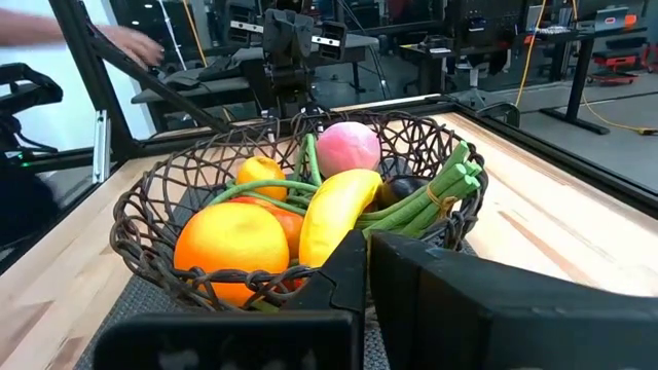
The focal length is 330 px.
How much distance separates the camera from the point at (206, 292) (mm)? 194 millimetres
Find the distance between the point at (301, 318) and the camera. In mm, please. 36 millimetres
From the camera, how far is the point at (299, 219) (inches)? 11.4 inches
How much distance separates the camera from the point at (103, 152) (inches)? 24.7 inches
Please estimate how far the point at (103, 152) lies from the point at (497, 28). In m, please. 2.370 metres
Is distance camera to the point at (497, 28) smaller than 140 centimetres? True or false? false
